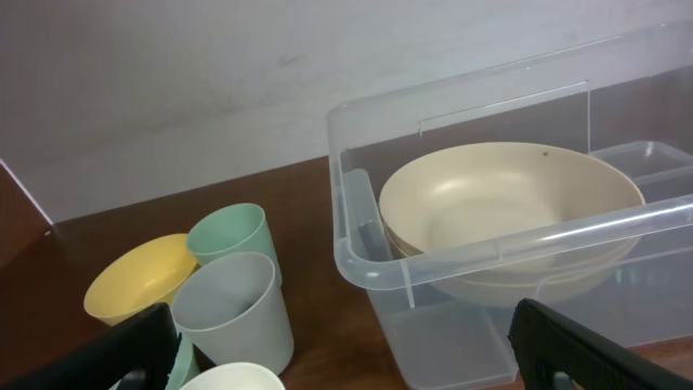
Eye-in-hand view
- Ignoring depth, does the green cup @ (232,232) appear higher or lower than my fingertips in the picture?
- The green cup @ (232,232) is higher in the picture.
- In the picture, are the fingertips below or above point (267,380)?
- In the picture, the fingertips are above point (267,380).
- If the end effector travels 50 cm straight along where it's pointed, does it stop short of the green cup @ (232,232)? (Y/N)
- N
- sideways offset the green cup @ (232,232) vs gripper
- Roughly 11.9 cm left.
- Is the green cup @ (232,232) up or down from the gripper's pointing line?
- Move down.
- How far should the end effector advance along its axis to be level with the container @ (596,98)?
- That'd be 32.8 cm.
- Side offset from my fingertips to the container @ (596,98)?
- It comes to 27.8 cm right.
